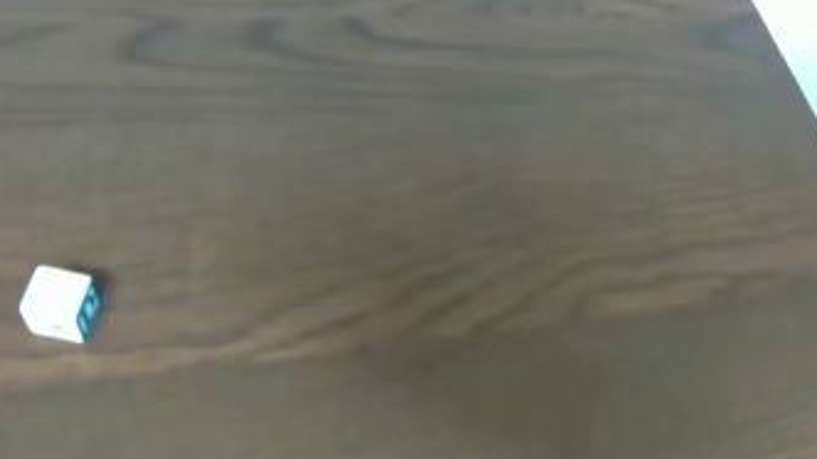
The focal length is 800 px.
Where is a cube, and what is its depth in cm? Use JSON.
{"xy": [60, 307], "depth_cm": 44.5}
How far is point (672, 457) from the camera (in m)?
0.510
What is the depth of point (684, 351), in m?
0.548
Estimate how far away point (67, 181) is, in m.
0.515
